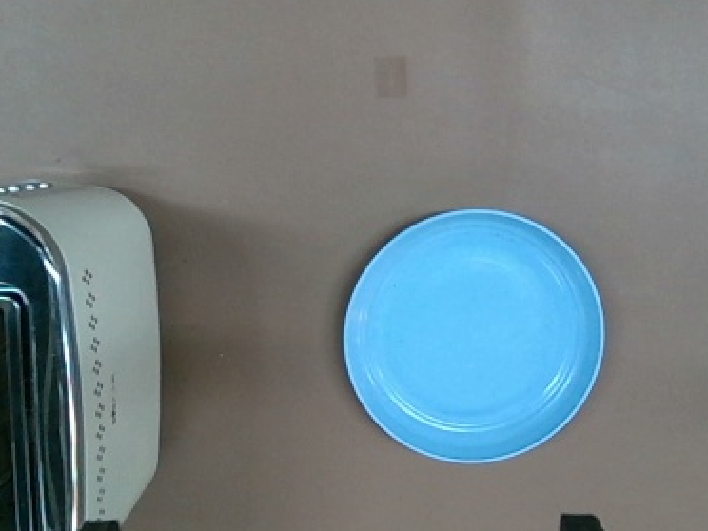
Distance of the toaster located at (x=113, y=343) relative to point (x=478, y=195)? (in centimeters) 28.3 centimeters.
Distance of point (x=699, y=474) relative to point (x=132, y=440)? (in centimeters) 44.9 centimeters.
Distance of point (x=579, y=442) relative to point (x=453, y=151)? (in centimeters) 25.8 centimeters.
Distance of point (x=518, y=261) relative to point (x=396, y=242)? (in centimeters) 9.7 centimeters.
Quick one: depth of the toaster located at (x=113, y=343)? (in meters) 0.461 meters.
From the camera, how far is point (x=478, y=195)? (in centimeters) 56.3 centimeters.
